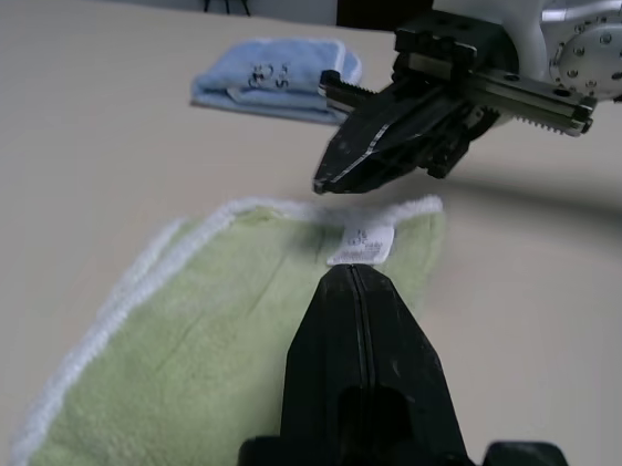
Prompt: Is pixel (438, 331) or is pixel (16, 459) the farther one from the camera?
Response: Pixel (438, 331).

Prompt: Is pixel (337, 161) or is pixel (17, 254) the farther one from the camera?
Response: Pixel (17, 254).

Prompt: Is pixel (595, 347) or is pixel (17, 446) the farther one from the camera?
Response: Pixel (595, 347).

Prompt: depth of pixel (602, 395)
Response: 203mm.

